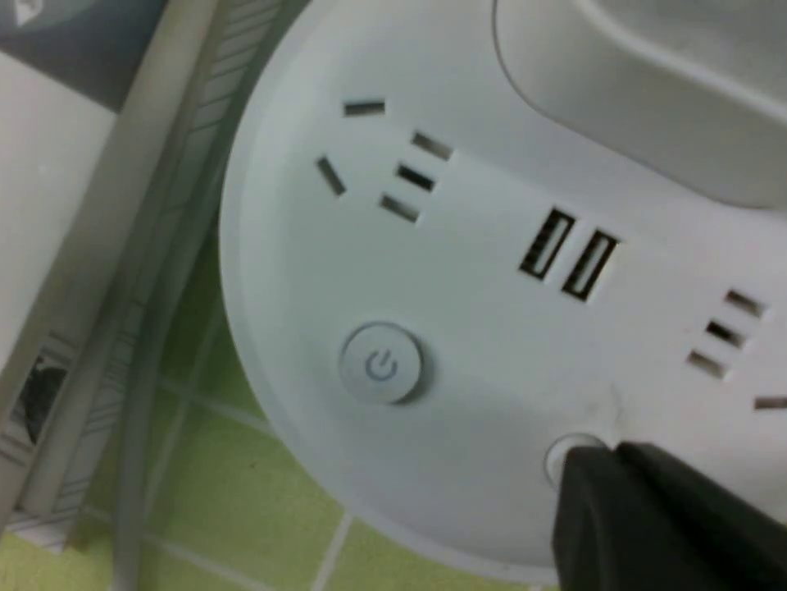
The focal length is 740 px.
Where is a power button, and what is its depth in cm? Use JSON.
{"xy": [379, 355], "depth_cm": 14.7}
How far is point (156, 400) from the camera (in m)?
0.185
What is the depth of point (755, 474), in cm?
14.5
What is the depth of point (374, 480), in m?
0.154
